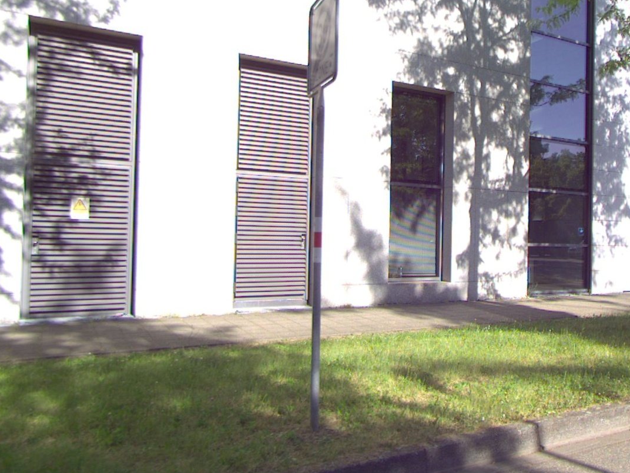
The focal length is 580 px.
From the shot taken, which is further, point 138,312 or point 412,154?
point 412,154

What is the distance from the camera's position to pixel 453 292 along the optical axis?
38.7 feet

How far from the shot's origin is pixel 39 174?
9.16 metres

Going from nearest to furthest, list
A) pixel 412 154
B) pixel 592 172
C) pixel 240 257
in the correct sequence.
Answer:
pixel 240 257 < pixel 592 172 < pixel 412 154

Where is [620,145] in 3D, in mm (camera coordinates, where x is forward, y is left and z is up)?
(13795, -7781, 2237)

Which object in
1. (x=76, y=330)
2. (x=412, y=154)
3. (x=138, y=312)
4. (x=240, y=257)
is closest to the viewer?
(x=76, y=330)

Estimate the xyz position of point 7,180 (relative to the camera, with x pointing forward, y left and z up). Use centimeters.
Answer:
(874, 423, 75)

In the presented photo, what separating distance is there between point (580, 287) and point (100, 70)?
1115 centimetres

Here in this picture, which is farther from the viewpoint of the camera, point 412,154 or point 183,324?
point 412,154

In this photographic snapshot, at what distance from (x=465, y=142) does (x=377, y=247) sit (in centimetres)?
297

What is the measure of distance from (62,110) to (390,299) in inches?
249

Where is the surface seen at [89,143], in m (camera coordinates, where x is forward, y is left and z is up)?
(9.39, 3.40, 1.38)

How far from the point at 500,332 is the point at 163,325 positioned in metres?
4.88

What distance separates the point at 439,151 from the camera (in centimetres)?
1199

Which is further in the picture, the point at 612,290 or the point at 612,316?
the point at 612,290

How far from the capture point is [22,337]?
794 centimetres

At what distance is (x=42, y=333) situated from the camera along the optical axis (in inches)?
317

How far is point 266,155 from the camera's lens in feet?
34.3

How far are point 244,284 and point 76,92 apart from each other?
3863mm

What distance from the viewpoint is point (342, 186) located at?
422 inches

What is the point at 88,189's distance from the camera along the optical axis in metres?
9.38

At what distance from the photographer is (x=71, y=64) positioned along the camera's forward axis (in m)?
9.30

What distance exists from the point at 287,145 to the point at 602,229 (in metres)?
8.31
